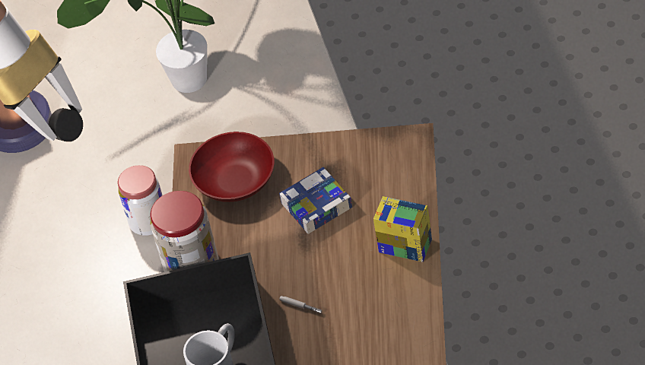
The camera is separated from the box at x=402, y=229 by 3.2 m.
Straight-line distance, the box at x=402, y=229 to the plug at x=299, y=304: 0.2 m.
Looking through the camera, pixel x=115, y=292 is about 3.3 m away.
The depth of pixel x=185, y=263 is 3.3 m.
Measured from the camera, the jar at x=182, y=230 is 3.2 m away.
